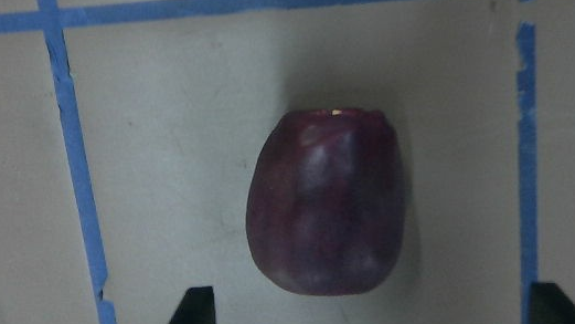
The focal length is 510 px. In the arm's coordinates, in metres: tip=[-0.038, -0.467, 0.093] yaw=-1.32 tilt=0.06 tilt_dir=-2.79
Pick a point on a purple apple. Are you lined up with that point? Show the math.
Purple apple: pixel (327, 191)
Spot straight below the gripper: (357, 220)
Gap right in the image ≈ -0.012 m
Gap up in the image ≈ 0.013 m
Image right, in the arm's axes = (cos(yaw), sin(yaw)) = (cos(-1.32), sin(-1.32)) = (0.248, -0.969)
Image up, in the arm's axes = (-sin(yaw), cos(yaw)) = (0.969, 0.248)
Move = gap right × image right + gap up × image up = -0.012 × (0.248, -0.969) + 0.013 × (0.969, 0.248) = (0.010, 0.015) m
Target = tip + move = (-0.038, -0.467) + (0.010, 0.015) = (-0.028, -0.452) m
Distance to move = √(0.010² + 0.015²) = 0.018 m
Lined up (within 0.02 m)? 0.018 < 0.02, so yes
